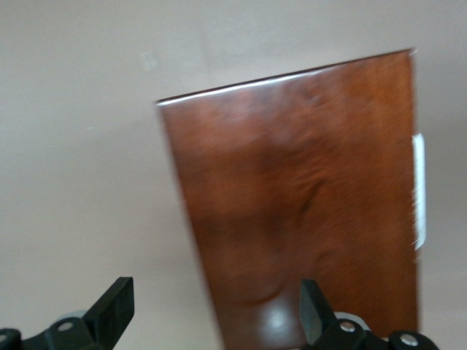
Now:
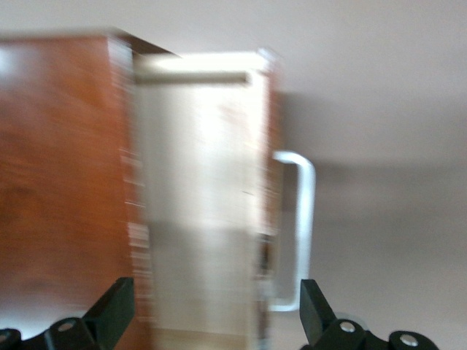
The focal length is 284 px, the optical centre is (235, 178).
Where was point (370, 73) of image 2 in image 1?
out of view
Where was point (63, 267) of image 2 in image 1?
[348, 235]
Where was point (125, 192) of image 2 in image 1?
[408, 164]
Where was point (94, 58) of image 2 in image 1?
[392, 70]
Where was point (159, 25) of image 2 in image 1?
[306, 40]
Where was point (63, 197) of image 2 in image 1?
[355, 179]
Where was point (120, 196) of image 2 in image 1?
[404, 168]
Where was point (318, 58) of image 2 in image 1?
[443, 43]
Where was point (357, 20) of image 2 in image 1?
out of view
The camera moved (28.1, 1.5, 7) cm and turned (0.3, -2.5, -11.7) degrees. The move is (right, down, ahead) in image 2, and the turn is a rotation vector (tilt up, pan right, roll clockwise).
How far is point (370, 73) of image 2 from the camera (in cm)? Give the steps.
Match in image 1: out of view, so can't triangulate
Depth ≈ 35.9 cm
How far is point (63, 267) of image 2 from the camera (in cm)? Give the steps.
Match in image 1: (348, 235)
Lens distortion: small
With the camera's turn undone = (348, 235) rotated by (-0.3, 2.5, 11.7) degrees = (348, 261)
Disparity in x = 348 − 63 = 285 px
Pixels from centre = 348 − 235 = 113 px
Depth = (focal length × move right − pixels from centre × move ahead) ÷ disparity = (284 × 28.1 − 113 × 7) ÷ 285 = (7980.4 − 791) ÷ 285 = 7189.4 ÷ 285 = 25.2 cm
